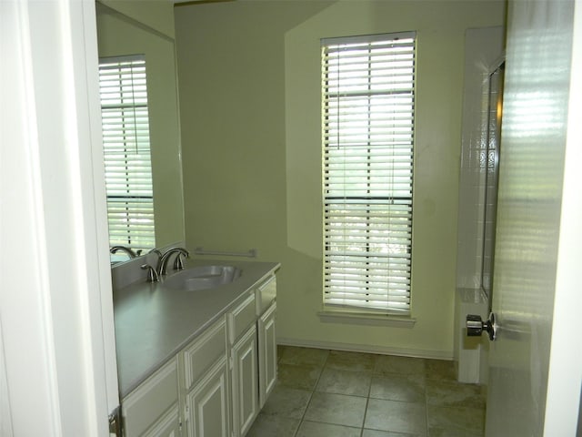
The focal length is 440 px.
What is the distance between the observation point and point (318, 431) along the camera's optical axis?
254 cm

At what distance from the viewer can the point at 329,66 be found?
11.0 ft

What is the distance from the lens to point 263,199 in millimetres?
3586

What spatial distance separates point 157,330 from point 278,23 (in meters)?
2.60

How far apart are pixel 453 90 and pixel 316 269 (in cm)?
170

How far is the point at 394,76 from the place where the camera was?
3250 mm

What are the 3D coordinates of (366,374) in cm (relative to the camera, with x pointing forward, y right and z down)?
(321, 55, 114)

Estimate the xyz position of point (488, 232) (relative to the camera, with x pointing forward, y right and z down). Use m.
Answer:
(3.12, 1.40, 0.10)

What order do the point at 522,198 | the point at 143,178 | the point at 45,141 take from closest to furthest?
the point at 45,141, the point at 522,198, the point at 143,178

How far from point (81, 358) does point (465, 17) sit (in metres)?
3.29

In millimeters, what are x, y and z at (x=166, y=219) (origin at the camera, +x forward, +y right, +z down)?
(2750, -776, 9)

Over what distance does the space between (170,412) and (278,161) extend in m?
2.29

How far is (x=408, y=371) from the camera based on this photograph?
10.6 feet

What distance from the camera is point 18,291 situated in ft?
2.02

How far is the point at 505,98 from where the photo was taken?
1166 millimetres

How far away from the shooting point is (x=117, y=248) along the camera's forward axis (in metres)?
2.29

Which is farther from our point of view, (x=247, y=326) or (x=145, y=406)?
(x=247, y=326)

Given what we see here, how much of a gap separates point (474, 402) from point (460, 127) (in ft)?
6.15

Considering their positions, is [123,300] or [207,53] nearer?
[123,300]

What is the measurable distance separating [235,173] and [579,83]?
123 inches

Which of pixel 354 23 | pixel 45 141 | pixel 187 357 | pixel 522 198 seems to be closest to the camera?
pixel 45 141

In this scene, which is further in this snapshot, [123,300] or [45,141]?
[123,300]

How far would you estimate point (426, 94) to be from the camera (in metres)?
3.19
